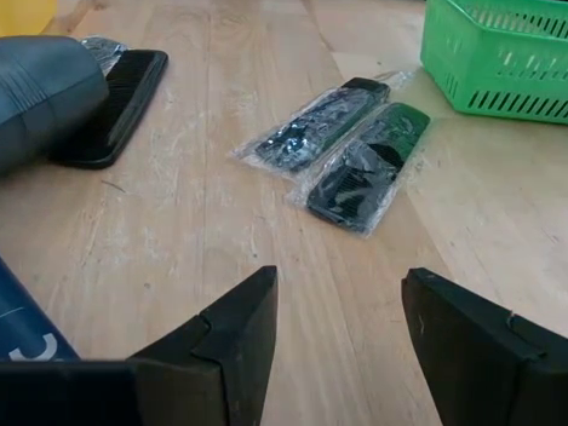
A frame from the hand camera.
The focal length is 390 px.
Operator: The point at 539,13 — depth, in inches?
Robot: 11.8
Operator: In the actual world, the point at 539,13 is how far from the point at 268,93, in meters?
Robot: 0.236
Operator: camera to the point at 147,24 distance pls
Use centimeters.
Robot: 30.2
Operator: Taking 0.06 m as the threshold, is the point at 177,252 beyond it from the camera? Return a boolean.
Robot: true
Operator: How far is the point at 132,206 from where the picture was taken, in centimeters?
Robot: 15.6
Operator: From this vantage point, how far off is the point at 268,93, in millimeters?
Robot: 242
